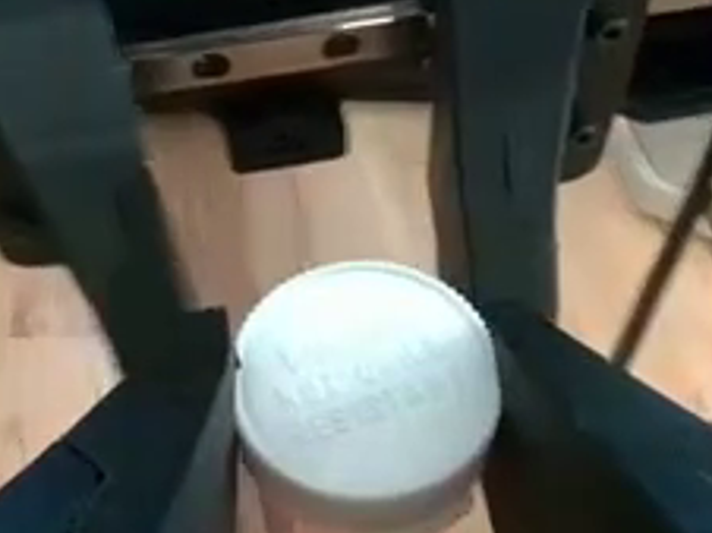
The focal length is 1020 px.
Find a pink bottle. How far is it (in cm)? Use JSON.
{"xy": [363, 348], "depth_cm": 9.5}
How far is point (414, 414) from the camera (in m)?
0.091
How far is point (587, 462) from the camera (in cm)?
7.2
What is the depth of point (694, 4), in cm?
15.9
